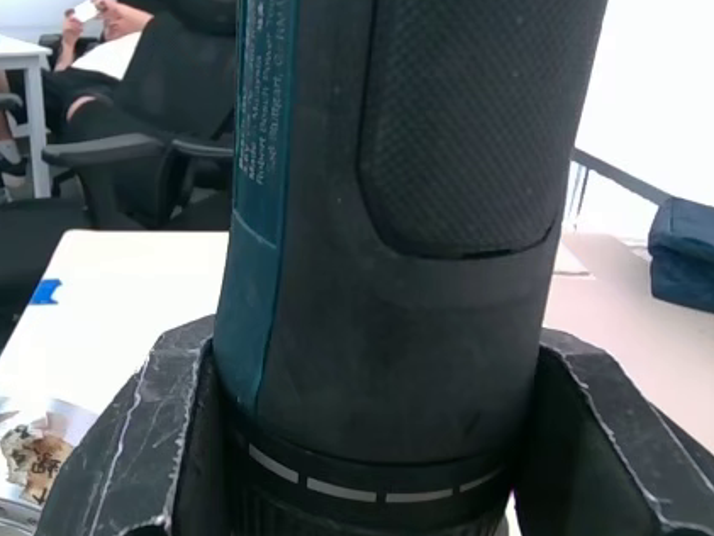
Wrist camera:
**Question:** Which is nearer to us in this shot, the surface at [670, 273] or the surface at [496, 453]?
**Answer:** The surface at [496, 453]

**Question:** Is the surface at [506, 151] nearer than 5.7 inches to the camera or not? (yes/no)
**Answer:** Yes

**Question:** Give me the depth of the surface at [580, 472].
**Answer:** 2.7 inches

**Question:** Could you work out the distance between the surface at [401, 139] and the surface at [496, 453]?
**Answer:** 1.5 inches

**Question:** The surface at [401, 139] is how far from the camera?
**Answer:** 2.3 inches

